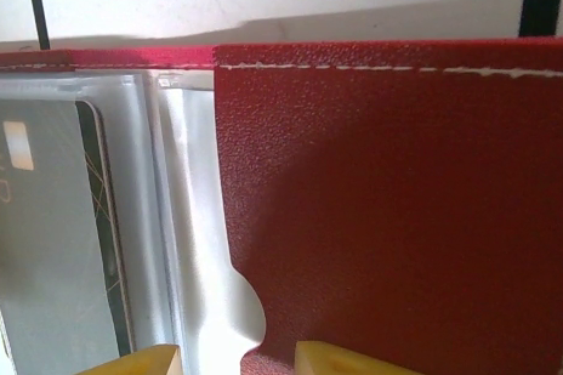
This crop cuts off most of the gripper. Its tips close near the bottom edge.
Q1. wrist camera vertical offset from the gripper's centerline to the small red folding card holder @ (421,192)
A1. Target offset 4.3 cm up.

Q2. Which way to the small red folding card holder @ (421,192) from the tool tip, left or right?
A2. The answer is right.

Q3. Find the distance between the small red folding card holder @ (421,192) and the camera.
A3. The small red folding card holder @ (421,192) sits about 6.5 cm away.

